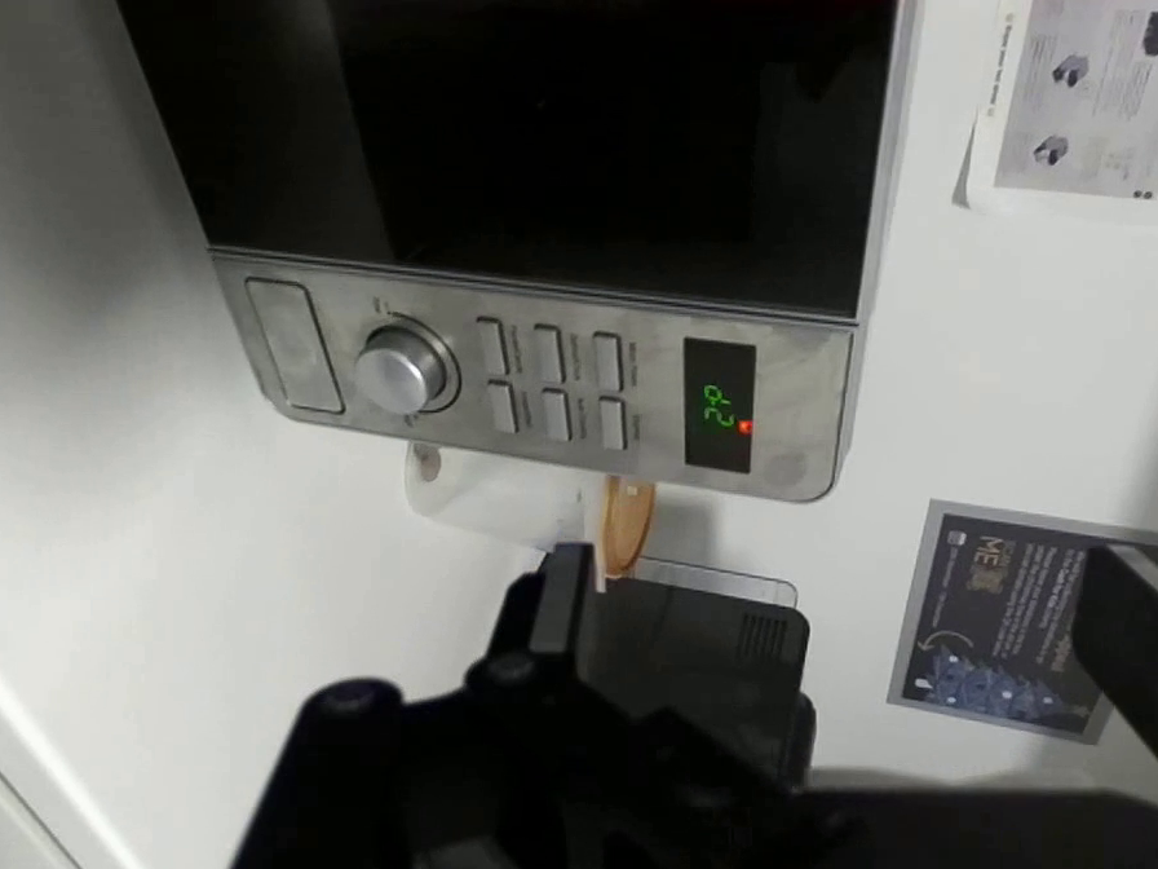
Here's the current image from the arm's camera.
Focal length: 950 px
Question: If the wrist rolled 180 degrees so the camera is upside down, would the round knob show up to the left or right of the button at (609, 347)?
Answer: right

Question: A hand sweeping in sideways from the right side of the frame would come level with which one first, the round knob or the button at (609, 347)?
Answer: the button

